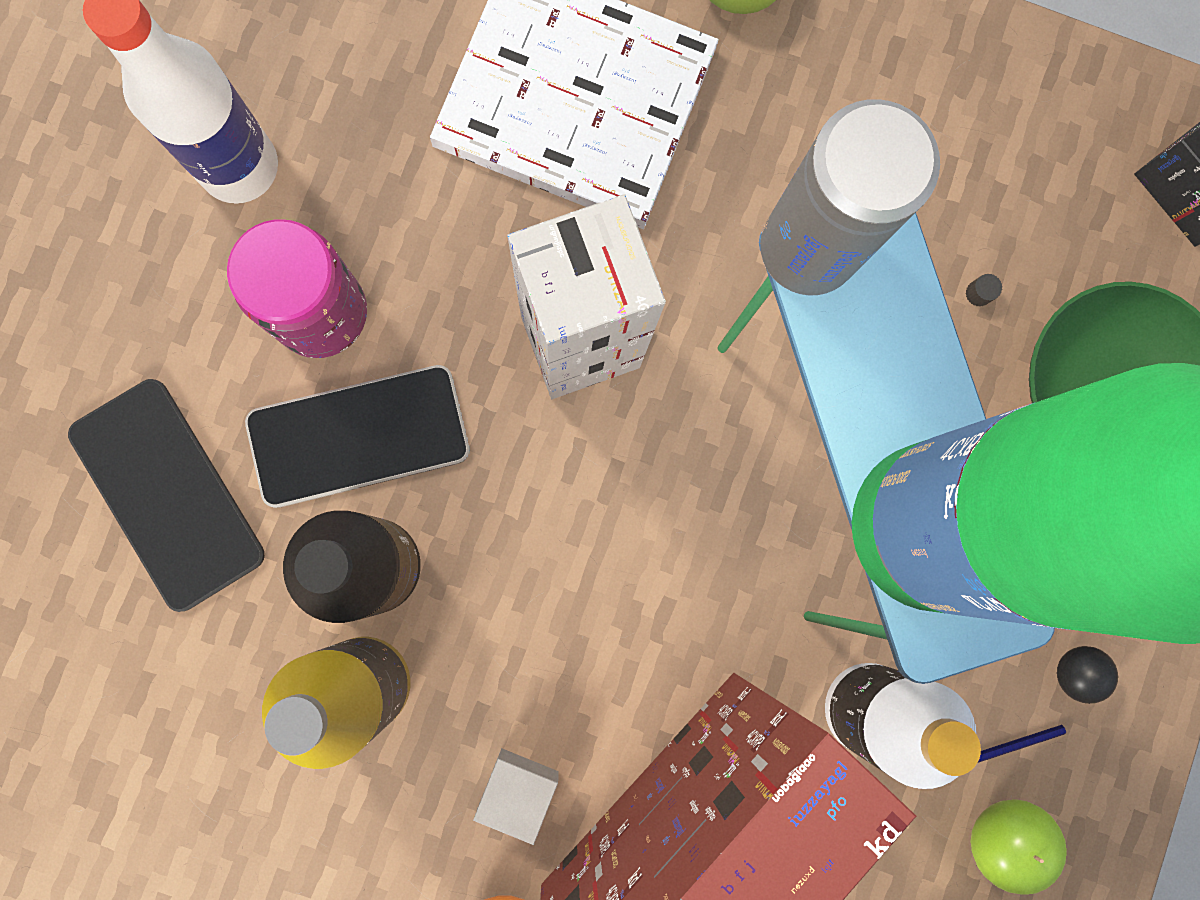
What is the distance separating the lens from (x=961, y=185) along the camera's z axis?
2.762ft

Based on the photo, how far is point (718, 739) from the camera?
2.228 feet

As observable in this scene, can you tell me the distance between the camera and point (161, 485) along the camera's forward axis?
31.15 inches

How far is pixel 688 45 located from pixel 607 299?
31.1 centimetres

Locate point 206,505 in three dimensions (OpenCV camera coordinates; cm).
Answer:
(-27.8, 3.9, 79.1)

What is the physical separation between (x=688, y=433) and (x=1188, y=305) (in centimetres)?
36.7

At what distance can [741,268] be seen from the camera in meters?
0.830

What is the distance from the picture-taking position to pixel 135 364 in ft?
2.649

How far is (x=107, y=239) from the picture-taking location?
0.816 m

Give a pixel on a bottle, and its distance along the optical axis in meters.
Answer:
(186, 102), 0.670 meters

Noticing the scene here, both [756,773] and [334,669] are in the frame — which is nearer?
[756,773]

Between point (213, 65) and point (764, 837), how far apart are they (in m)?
0.545

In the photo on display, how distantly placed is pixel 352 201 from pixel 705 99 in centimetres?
27.4

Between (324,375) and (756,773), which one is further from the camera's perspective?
(324,375)

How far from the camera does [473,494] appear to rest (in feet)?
2.645

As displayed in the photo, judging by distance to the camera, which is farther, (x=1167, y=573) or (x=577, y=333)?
(x=577, y=333)

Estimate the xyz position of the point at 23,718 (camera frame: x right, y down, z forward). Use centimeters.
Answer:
(-40.2, 18.7, 78.0)

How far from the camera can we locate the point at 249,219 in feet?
2.694
